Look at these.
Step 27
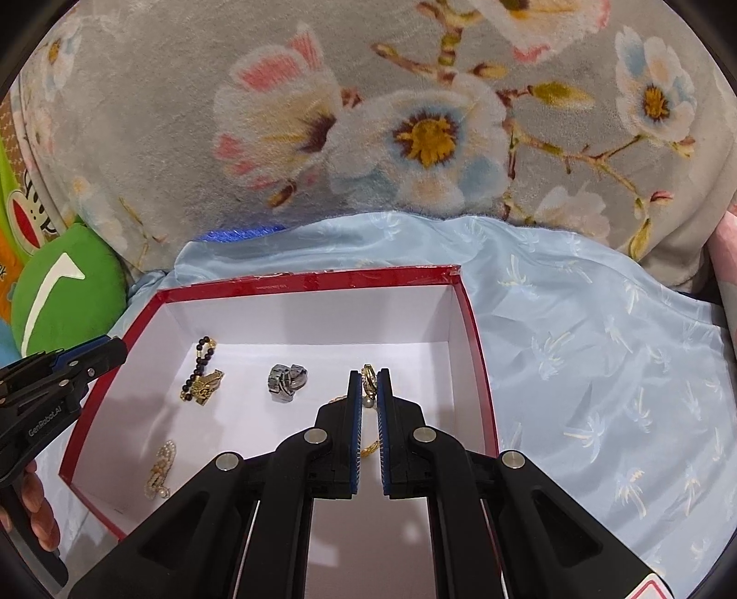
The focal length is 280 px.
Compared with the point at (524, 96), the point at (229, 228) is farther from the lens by 7.7 in.
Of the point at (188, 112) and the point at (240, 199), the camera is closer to the point at (188, 112).
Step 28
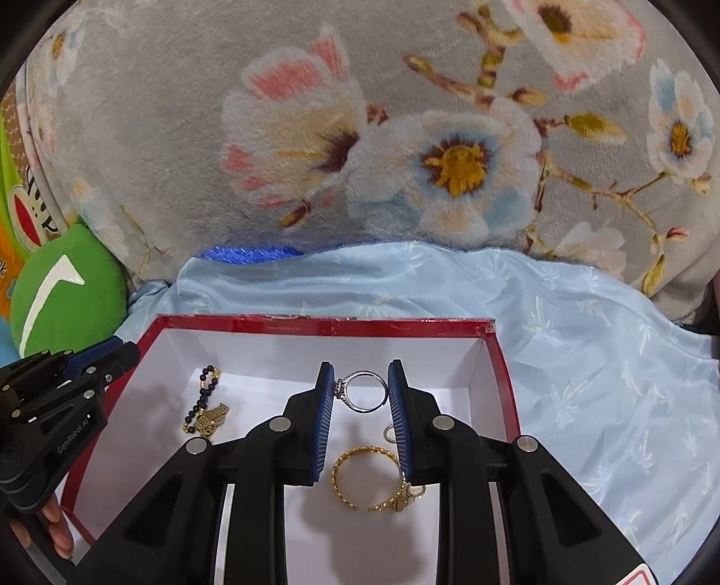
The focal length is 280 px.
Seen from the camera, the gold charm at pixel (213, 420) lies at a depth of 9.2 in.
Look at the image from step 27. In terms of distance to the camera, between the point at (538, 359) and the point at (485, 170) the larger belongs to the point at (485, 170).
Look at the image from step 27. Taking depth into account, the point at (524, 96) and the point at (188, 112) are 14.9 in apart.
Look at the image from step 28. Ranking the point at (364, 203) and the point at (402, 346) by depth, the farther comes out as the point at (364, 203).
